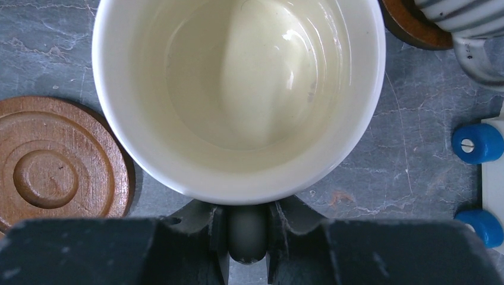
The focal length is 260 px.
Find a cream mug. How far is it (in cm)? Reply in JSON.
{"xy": [238, 81], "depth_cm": 15.8}
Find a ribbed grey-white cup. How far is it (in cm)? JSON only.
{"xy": [469, 18], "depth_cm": 12.7}
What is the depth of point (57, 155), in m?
0.167
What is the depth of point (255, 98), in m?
0.160
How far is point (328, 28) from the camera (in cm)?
10.1
